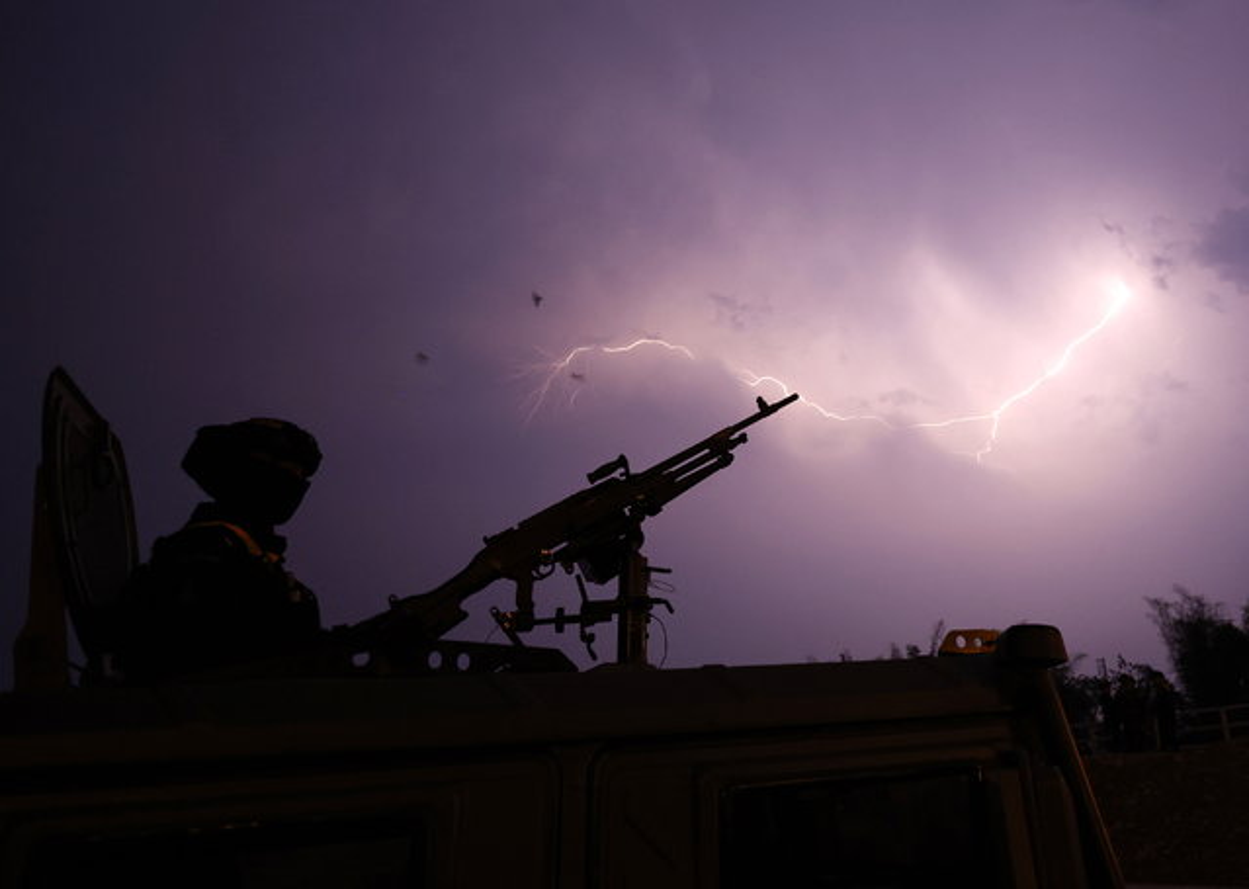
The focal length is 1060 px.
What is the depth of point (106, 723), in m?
0.645
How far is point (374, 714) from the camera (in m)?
0.694
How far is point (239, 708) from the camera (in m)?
0.675
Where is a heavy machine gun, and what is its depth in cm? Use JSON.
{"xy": [569, 548], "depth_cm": 243.6}
